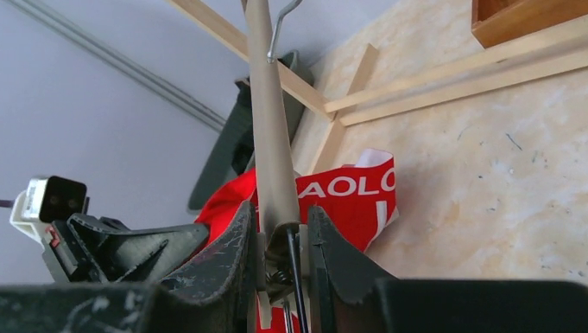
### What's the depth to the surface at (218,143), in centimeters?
84.2 cm

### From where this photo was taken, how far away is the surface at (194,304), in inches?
1.7 in

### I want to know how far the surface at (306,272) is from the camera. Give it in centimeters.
12.0 cm

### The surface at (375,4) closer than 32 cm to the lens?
no

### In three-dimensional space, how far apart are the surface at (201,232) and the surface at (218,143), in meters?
0.580 m

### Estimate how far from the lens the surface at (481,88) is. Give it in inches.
13.8 in

